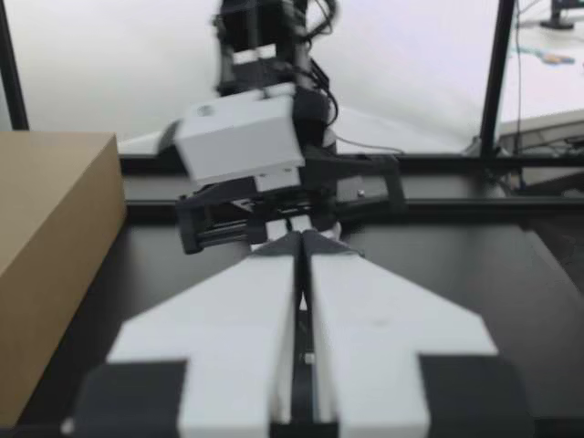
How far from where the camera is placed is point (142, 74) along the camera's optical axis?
946mm

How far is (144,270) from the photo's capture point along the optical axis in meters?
0.66

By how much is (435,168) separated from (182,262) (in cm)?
44.3

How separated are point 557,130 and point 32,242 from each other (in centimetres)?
98.6

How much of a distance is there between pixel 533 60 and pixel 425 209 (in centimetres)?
89.1

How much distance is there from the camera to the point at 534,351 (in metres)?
0.55

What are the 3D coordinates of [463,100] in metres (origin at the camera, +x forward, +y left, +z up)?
(0.959, -0.252, 0.190)

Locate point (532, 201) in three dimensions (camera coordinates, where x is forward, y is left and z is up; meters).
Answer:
(0.789, -0.301, 0.020)

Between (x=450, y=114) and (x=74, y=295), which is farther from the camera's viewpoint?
(x=450, y=114)

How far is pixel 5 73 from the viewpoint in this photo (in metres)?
0.84

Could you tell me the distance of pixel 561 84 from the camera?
1303 mm

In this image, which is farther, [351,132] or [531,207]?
[351,132]

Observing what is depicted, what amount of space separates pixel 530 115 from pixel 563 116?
0.07 metres

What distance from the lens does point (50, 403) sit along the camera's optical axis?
19.20 inches

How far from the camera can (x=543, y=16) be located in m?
1.89

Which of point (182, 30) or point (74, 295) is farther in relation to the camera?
point (182, 30)

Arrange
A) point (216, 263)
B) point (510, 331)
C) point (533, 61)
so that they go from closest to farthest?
1. point (510, 331)
2. point (216, 263)
3. point (533, 61)

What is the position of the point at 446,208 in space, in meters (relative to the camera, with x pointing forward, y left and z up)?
(0.787, -0.184, 0.010)

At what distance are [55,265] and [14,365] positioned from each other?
10.6cm

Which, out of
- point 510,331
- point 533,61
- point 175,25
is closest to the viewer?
point 510,331

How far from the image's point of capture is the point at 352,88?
1021mm

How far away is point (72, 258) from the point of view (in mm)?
585

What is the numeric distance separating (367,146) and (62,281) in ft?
1.89
